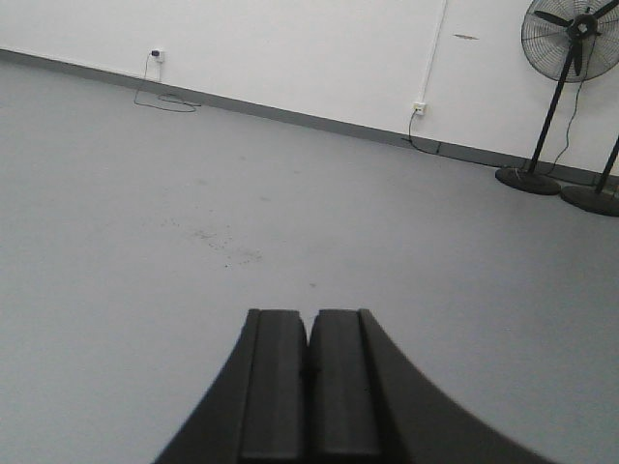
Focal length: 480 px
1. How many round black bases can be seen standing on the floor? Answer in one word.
Two
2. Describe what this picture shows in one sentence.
Dark gripper fingers point out over a wide, bare grey floor, with a white wall, some cables and black fan stands in the background.
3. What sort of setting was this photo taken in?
It is a mostly empty indoor space with a smooth grey floor and a white wall.
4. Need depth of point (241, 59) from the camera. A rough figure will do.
3.7m
